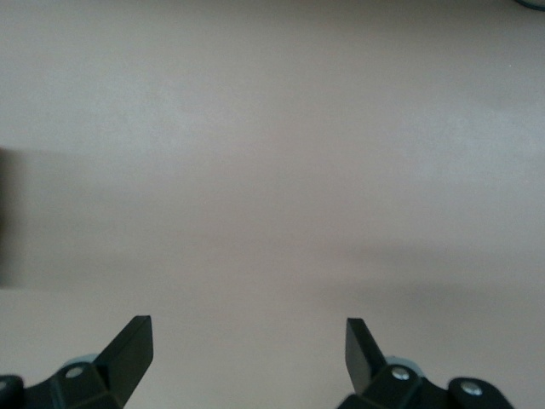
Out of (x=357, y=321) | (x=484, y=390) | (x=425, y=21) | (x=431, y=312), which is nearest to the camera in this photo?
(x=484, y=390)

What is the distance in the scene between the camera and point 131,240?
58.5 cm

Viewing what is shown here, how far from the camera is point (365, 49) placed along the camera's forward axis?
1.782 ft

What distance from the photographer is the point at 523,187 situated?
563 millimetres

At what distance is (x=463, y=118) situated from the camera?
1.811ft

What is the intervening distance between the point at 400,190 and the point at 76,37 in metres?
0.609

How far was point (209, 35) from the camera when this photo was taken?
54.5 centimetres

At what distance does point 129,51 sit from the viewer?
21.65 inches

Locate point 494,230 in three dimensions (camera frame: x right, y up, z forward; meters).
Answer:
(0.385, -0.043, 0.572)

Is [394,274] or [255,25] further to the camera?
[394,274]

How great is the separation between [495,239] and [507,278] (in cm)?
7.6

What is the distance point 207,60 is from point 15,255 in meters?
0.490

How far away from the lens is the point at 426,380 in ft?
0.349

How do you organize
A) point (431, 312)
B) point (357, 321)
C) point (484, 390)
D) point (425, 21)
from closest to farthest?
point (484, 390) → point (357, 321) → point (425, 21) → point (431, 312)

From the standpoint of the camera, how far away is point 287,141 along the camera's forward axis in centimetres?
56.1

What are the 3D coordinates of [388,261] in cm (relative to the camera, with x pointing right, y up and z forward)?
(20.2, -9.8, 58.1)

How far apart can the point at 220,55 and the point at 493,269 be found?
60.2 cm

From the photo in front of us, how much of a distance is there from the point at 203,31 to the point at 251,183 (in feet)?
0.870

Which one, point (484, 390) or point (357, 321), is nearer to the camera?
point (484, 390)

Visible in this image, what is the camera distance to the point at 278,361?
0.605m

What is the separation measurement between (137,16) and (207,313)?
0.525 m

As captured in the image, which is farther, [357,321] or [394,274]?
[394,274]

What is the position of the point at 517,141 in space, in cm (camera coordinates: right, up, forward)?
(41.2, 11.0, 55.4)
